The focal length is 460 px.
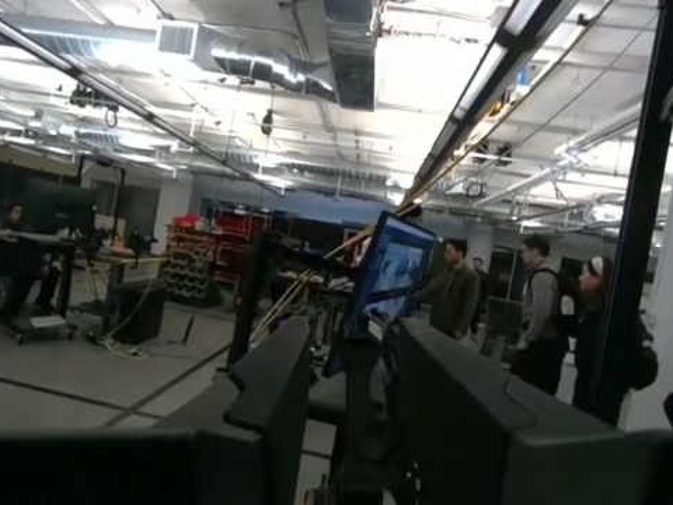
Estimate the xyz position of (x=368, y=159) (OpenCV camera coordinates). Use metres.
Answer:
(0.365, -1.100, 5.404)

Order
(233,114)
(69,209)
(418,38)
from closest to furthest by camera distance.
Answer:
(418,38) → (69,209) → (233,114)

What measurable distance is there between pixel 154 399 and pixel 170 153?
314.6 centimetres

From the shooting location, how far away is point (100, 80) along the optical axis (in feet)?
14.671

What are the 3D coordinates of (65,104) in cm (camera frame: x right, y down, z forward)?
(-314.0, -171.2, 507.4)

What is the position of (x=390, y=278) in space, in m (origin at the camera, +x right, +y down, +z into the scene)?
(0.148, 0.072, 1.272)

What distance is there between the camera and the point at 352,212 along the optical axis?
17.786ft

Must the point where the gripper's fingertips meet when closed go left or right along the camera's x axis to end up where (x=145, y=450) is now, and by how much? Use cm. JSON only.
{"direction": "left", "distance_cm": 1.9}

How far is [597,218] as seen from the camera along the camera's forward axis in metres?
5.059

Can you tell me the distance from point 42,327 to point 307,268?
3.788 meters

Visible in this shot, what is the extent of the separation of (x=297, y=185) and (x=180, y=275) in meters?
1.767

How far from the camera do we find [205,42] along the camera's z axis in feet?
12.113

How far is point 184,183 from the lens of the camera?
17.744ft

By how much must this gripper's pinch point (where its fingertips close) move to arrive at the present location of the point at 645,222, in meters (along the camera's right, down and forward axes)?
(0.473, -0.067, 0.611)

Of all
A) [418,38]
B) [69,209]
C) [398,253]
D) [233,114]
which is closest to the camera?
[398,253]

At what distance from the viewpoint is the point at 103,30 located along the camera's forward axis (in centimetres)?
370.8

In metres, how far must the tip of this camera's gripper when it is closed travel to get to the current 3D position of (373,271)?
1.029

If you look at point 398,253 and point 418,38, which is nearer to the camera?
point 398,253

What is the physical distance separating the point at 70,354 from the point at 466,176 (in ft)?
14.714

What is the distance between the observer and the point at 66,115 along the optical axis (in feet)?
16.723

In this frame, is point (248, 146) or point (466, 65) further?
point (248, 146)

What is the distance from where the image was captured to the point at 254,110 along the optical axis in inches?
207.58

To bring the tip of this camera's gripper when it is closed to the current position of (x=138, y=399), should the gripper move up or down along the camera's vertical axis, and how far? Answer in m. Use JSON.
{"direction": "down", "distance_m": 1.037}

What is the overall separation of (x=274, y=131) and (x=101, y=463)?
5550 millimetres

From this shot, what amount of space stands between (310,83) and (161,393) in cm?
281.0

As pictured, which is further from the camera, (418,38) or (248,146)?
(248,146)

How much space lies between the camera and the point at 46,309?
14.194ft
